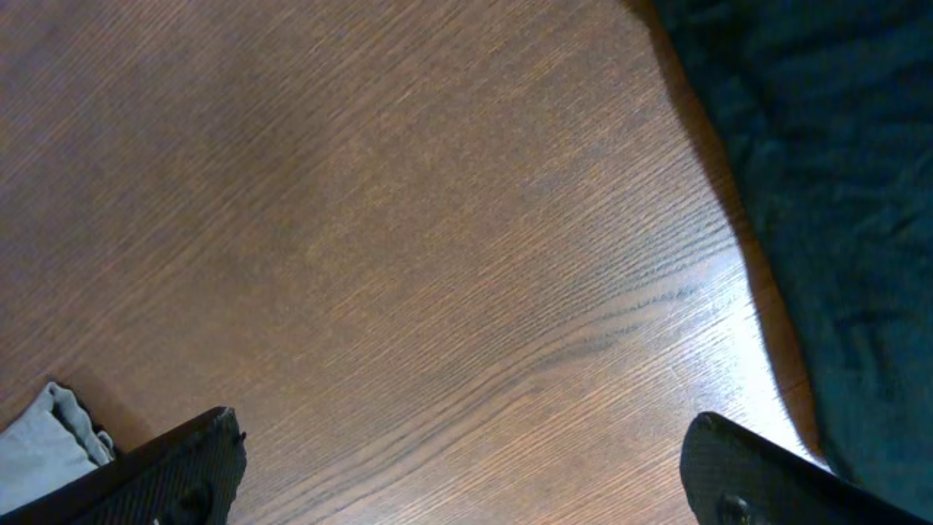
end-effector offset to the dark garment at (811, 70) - Right 5.8 in, up 2.4 in and forward 5.7 in.
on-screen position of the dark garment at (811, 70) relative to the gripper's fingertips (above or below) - Above.
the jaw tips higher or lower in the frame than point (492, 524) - Higher.
